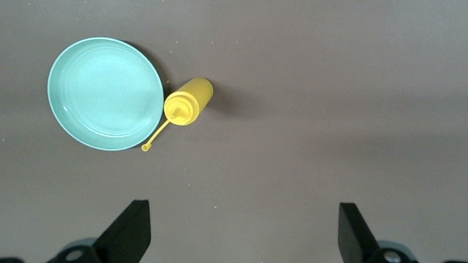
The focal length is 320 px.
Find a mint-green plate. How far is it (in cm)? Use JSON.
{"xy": [104, 84], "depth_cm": 56.4}
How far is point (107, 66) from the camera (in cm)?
55.7
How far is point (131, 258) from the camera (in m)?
0.129
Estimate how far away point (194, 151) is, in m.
0.593
